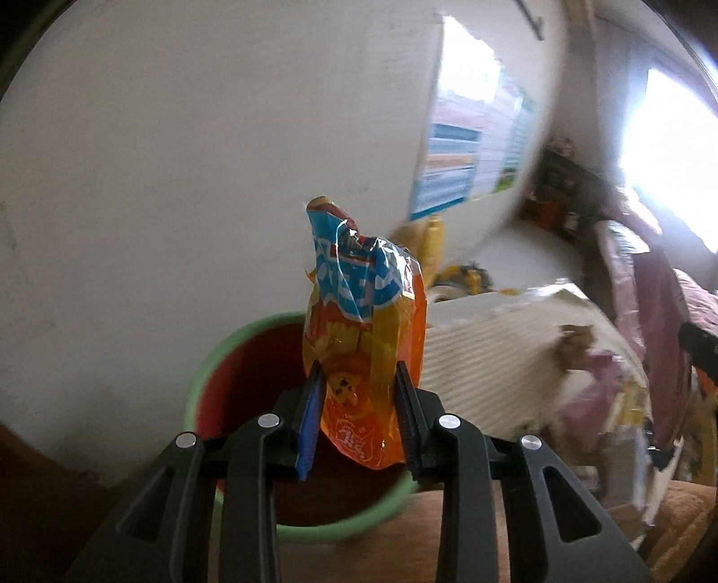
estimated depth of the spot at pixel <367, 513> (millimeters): 158
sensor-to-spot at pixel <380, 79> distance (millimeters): 369
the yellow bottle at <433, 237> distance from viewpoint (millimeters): 711
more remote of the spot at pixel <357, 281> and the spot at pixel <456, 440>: spot at pixel <357, 281>
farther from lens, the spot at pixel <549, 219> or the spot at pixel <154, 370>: spot at pixel <549, 219>
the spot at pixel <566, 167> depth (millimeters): 1699
